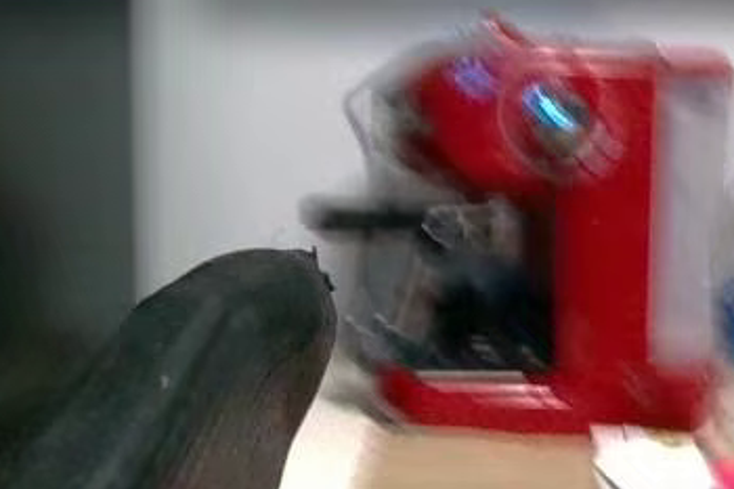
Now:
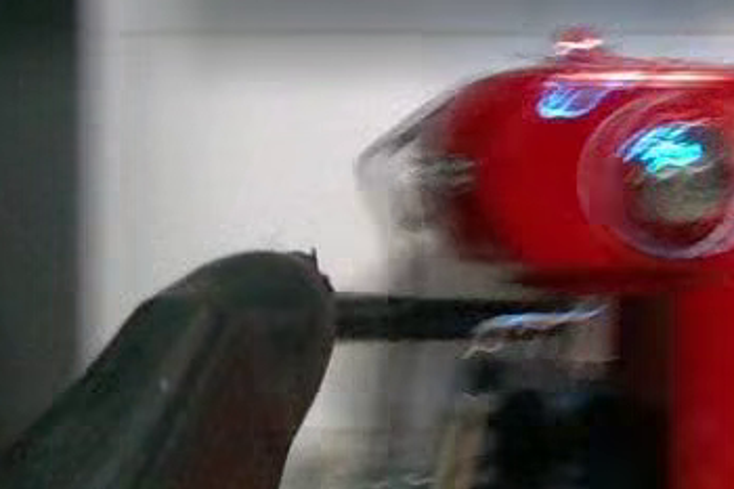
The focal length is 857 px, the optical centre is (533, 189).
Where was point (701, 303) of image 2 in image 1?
[575, 203]
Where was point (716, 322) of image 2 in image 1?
[584, 215]
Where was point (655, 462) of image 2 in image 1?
[546, 309]
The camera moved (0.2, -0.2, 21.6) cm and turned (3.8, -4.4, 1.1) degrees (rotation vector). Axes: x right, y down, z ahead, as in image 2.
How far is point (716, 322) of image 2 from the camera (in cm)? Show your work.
Same point in image 1: (584, 215)
Lens distortion: small
With the camera's turn undone = (584, 215) rotated by (-3.8, 4.4, -1.1) degrees = (652, 271)
Parallax in x = 652 − 716 = -64 px
Pixels from centre = 652 − 533 = 119 px
Depth = (focal length × move right − pixels from centre × move ahead) ÷ parallax = (857 × 0.2 − 119 × 21.6) ÷ (-64) = (171.4 − 2570.4) ÷ (-64) = -2399 ÷ (-64) = 37.5 cm
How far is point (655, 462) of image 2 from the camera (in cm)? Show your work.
Same point in image 1: (546, 309)
Lens distortion: small
With the camera's turn undone = (546, 309) rotated by (-3.8, 4.4, -1.1) degrees = (615, 367)
Parallax in y = 367 − 462 = -95 px
Pixels from centre = 367 − 189 = 178 px
Depth = (focal length × move down − pixels from centre × move ahead) ÷ parallax = (857 × (-0.2) − 178 × 21.6) ÷ (-95) = (-171.4 − 3844.8) ÷ (-95) = -4016.2 ÷ (-95) = 42.3 cm
